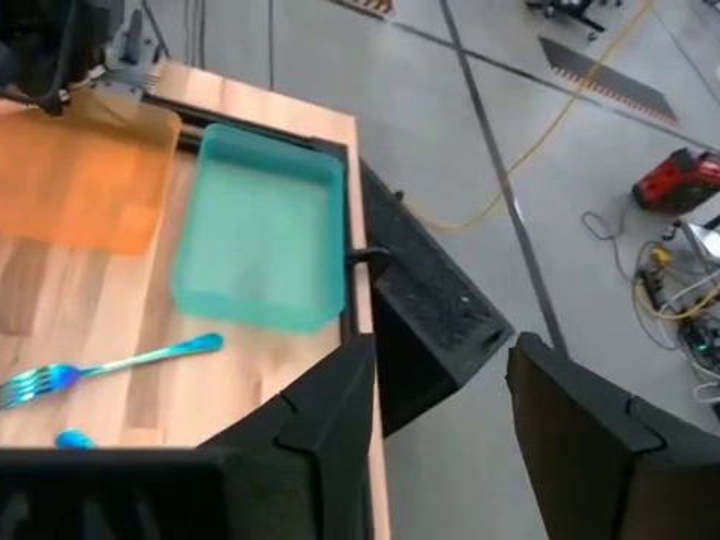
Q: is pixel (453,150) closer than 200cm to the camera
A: no
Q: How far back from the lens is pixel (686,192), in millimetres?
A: Estimated at 3283mm.
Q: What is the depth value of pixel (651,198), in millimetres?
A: I'd estimate 3316mm.
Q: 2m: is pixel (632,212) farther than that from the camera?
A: yes
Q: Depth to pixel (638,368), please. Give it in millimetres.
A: About 2357mm.
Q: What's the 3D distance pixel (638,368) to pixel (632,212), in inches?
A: About 53.4in, straight-line.
